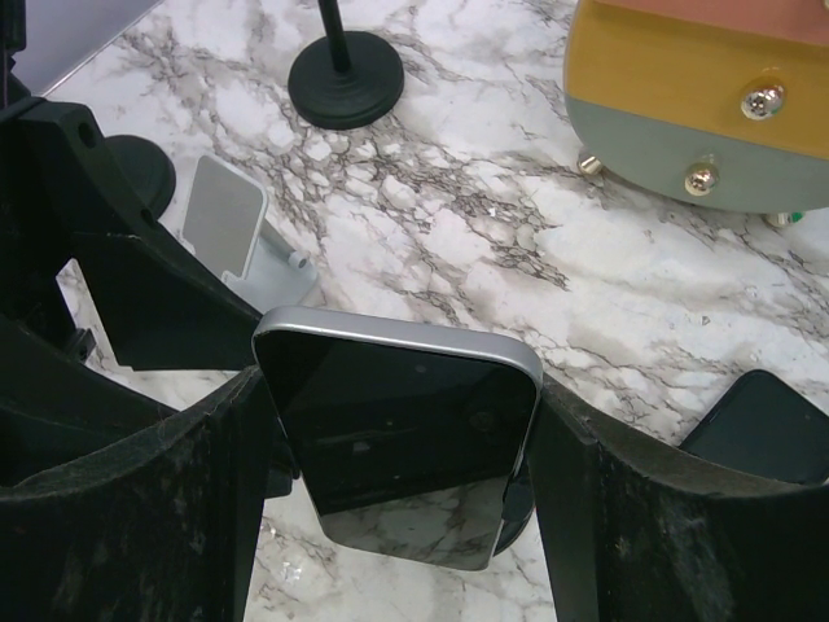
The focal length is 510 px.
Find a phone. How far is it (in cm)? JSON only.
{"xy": [407, 417], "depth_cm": 13.3}
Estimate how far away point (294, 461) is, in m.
0.160
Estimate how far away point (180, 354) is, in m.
0.203
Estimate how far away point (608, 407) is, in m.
0.364
